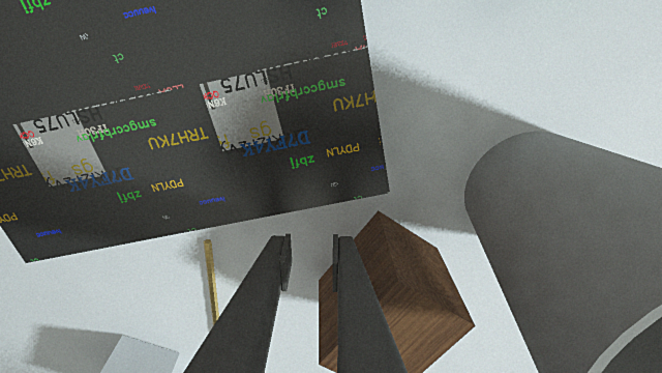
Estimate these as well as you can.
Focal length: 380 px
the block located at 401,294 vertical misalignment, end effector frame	0.4 inches down
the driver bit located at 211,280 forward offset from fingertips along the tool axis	1.1 inches
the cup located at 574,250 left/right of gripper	Right
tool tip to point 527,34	4.7 inches
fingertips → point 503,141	3.8 inches
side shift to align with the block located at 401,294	1.3 inches right
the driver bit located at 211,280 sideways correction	2.1 inches left
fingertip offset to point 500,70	3.0 inches right; 2.4 inches up; 1.6 inches forward
